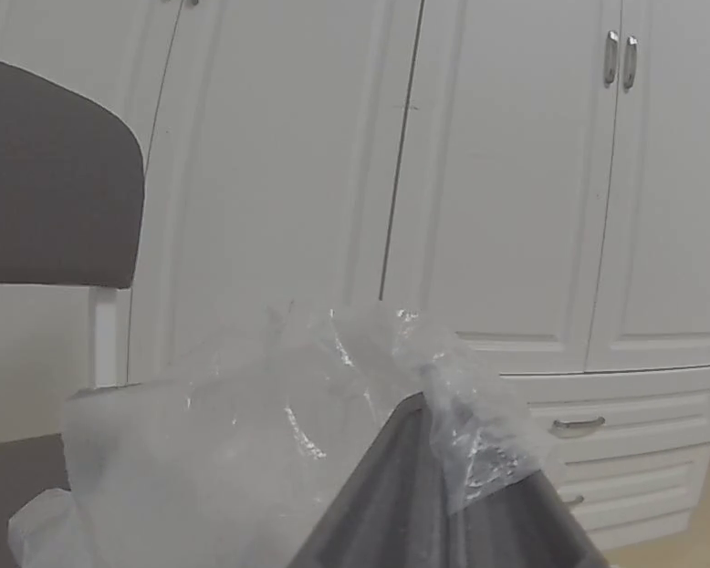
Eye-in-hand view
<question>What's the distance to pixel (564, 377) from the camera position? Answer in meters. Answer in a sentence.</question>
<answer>The camera sees pixel (564, 377) at a depth of 0.829 meters.</answer>
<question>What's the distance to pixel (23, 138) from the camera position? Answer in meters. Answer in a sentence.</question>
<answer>The camera sees pixel (23, 138) at a depth of 0.405 meters.</answer>
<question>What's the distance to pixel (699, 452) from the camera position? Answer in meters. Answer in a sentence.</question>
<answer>The camera sees pixel (699, 452) at a depth of 0.905 meters.</answer>
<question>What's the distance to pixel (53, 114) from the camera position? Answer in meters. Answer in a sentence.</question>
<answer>The camera sees pixel (53, 114) at a depth of 0.424 meters.</answer>
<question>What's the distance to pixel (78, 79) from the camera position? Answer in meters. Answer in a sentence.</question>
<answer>The camera sees pixel (78, 79) at a depth of 0.684 meters.</answer>
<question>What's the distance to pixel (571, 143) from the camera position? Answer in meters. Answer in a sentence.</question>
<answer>The camera sees pixel (571, 143) at a depth of 0.752 meters.</answer>
